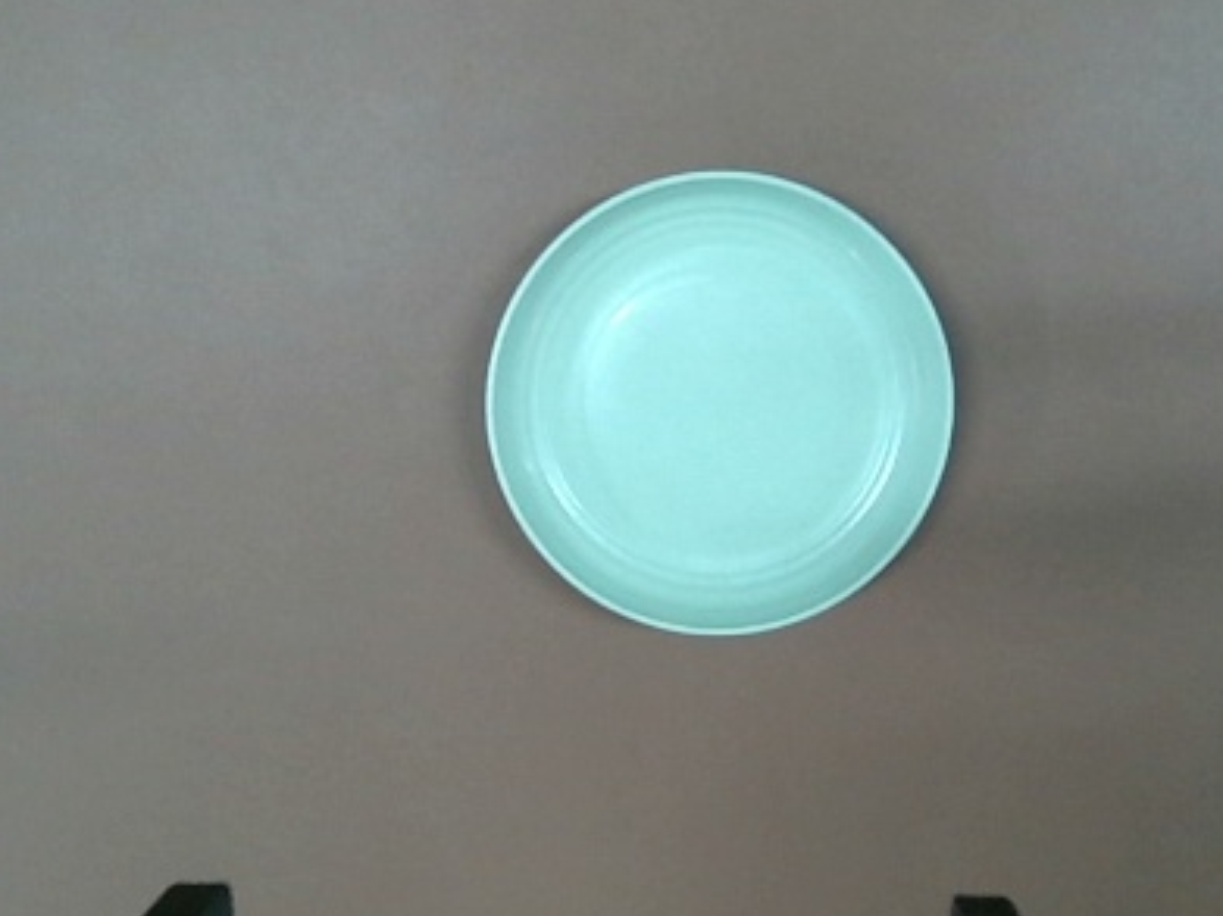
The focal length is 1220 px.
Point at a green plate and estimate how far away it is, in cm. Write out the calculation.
Location: (717, 382)
Endpoints: (489, 403), (952, 403)
Span in the image = 952 - 489 = 463 px
True span ≈ 19.9 cm
Depth = focal length · true span / span in the image = 1220 · 19.9 / 463 = 52.4 cm
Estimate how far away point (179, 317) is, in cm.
53.6
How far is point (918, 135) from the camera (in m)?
0.522
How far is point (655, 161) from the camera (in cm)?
52.3
